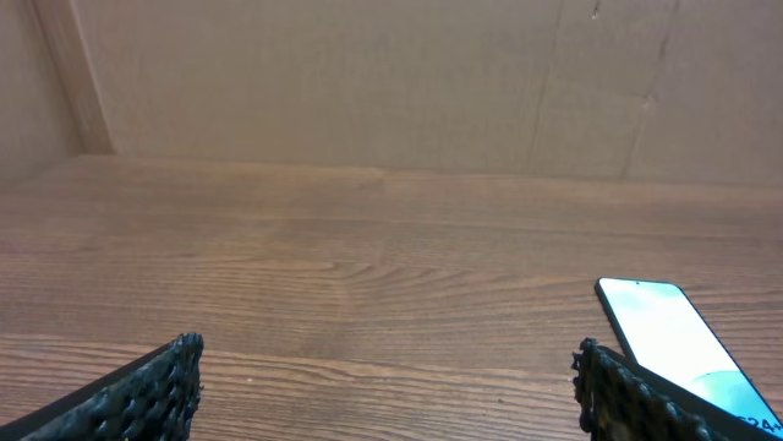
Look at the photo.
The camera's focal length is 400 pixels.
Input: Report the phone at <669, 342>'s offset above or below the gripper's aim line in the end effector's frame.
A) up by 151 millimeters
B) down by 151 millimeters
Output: B) down by 151 millimeters
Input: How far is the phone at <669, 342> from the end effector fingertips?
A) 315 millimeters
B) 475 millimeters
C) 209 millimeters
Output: A) 315 millimeters
